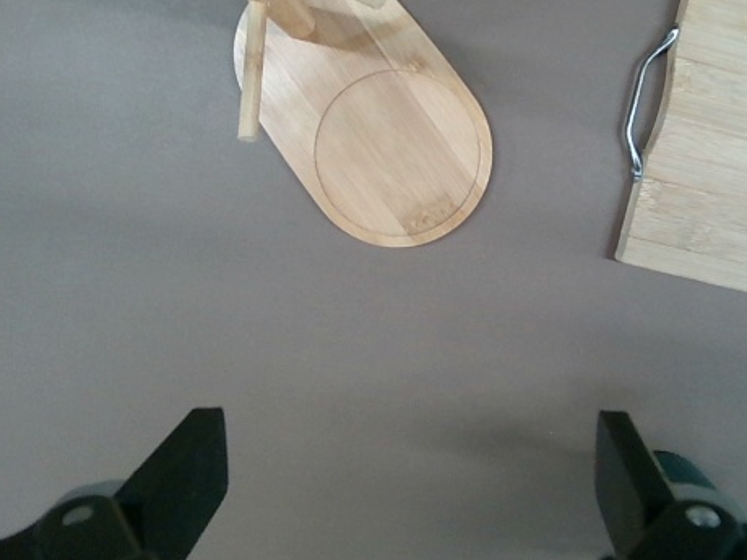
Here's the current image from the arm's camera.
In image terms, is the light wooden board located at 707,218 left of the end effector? no
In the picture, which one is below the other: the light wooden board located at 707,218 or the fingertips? the fingertips
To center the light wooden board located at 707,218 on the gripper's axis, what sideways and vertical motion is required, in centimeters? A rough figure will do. 20 to the right; 3 up
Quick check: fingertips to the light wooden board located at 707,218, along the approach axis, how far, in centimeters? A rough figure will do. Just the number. 30
